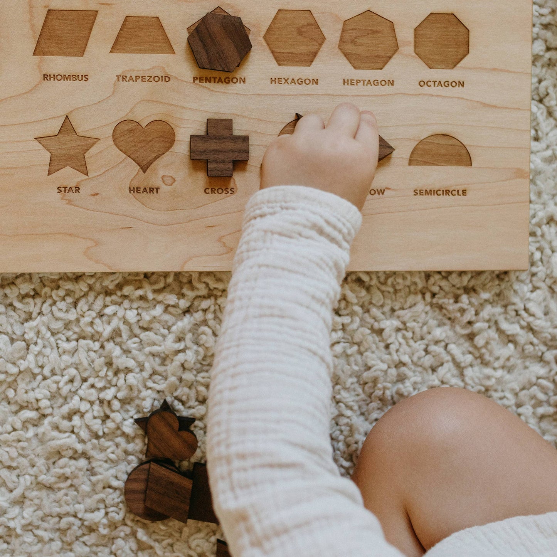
> Would you mind estimating how wide the dark walnut pentagon piece at 219,42 is?
A) 2.7 inches
B) 1.7 inches
C) 6.7 inches
D) 4.3 inches
B
> Say the depth of the dark walnut pentagon piece at 219,42.
A) 21.1 inches
B) 43.3 inches
C) 89.0 inches
A
